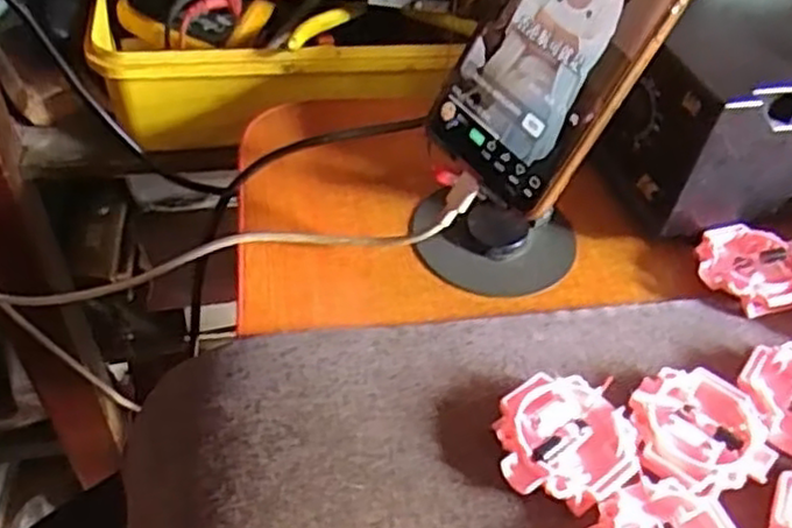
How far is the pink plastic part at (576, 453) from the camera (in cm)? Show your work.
Endpoints: (494, 435), (636, 435)
Actual span ≈ 5.5 cm
Span in pixels = 636 − 494 = 142 px
Focal length ≈ 780 px
Depth = focal length × actual span / span in pixels = 780 × 5.5 / 142 = 30.2 cm
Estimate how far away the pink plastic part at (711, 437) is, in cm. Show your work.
Endpoints: (634, 428), (767, 428)
Actual span ≈ 5.3 cm
Span in pixels = 767 − 634 = 133 px
Depth = focal length × actual span / span in pixels = 780 × 5.3 / 133 = 31.1 cm
